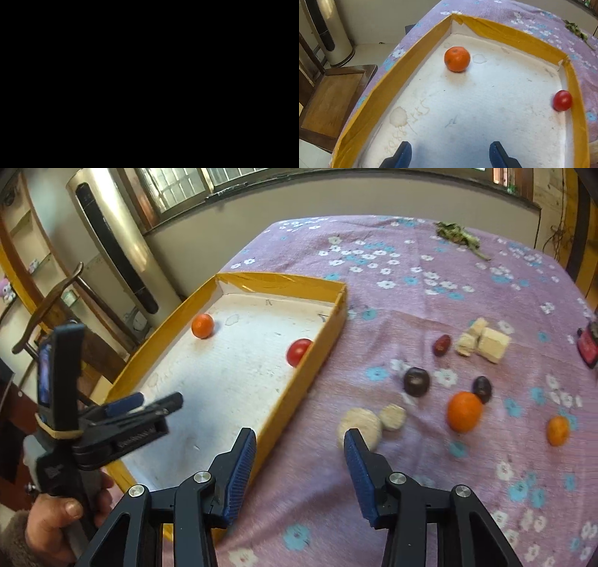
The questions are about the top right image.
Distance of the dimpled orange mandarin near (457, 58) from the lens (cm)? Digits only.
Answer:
18.1
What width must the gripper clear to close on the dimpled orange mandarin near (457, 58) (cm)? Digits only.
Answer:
3.5
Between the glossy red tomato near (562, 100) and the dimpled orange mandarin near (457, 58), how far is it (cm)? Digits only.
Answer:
15.4
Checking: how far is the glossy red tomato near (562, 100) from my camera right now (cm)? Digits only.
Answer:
15.7
